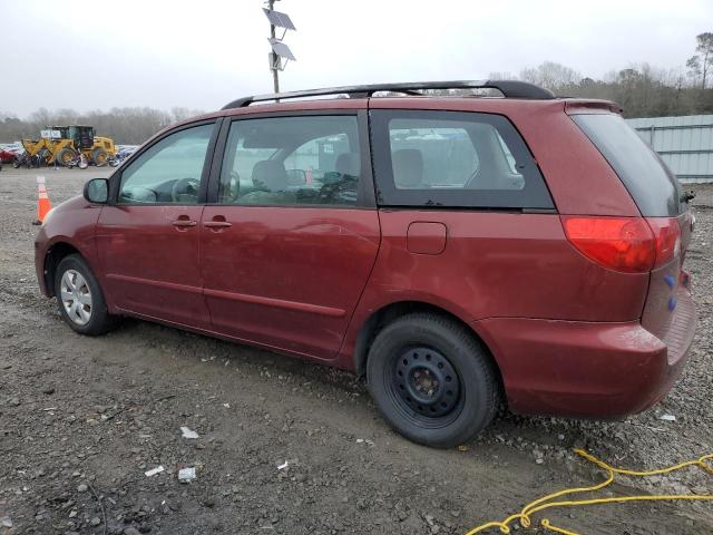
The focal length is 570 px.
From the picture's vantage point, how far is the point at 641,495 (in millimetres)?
2578

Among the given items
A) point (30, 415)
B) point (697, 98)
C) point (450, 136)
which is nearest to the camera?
point (450, 136)

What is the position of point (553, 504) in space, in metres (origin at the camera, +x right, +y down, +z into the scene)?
(0.86, 1.03, 2.51)

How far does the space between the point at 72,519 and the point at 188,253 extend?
1.68m

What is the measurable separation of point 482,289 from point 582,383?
583mm

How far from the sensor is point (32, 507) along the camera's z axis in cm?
249

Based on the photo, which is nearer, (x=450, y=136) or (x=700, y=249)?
(x=450, y=136)

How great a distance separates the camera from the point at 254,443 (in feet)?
9.91

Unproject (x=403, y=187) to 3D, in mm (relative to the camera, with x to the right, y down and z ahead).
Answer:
(235, -395, 2848)

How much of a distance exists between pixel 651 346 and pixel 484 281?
0.73m

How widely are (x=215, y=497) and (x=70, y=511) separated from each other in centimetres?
61

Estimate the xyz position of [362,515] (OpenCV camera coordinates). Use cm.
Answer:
(3, 106, 246)

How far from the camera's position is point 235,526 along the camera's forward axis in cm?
239

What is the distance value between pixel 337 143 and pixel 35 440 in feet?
7.36

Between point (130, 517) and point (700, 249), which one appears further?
point (700, 249)

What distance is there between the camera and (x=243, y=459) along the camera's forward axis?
287 centimetres

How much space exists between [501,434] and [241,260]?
1.76 metres

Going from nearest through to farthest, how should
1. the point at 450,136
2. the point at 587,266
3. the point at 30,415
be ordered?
1. the point at 587,266
2. the point at 450,136
3. the point at 30,415

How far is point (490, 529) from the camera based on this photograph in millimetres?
2371

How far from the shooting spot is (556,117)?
2561mm

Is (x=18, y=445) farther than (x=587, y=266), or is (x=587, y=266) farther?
(x=18, y=445)

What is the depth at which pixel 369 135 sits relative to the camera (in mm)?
2990

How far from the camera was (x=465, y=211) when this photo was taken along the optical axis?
265cm
